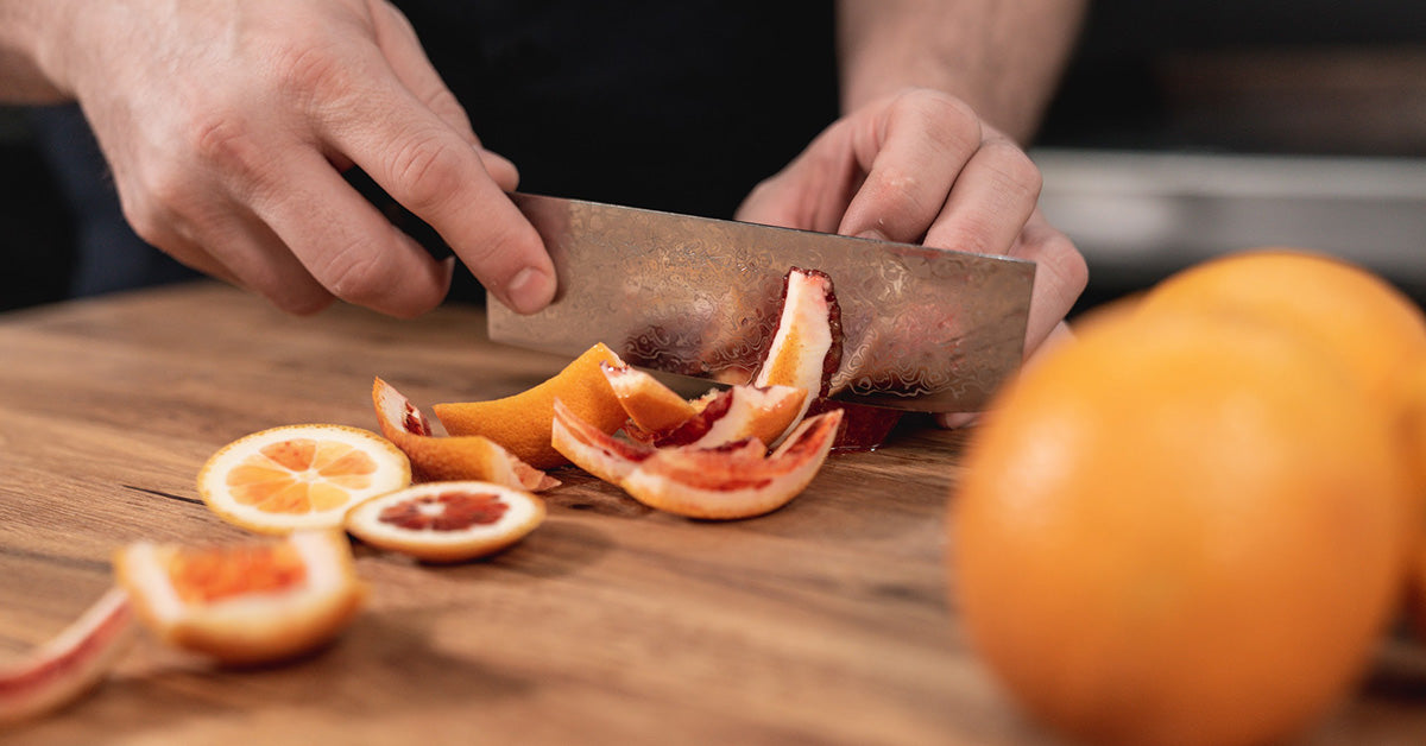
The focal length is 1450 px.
| real distance the nakiri knife seen at (739,304) to the point at (1186,585) | 217 mm |
| larger camera distance the point at (1186,585) or the nakiri knife seen at (739,304) | the nakiri knife seen at (739,304) |
| closer to viewer the point at (833,289) vs the point at (1307,638) | the point at (1307,638) |
| point-to-point distance the point at (1059,604)–the point at (1307,638) | 46 mm |
| the point at (1059,604) depth (from camera) | 265 mm |
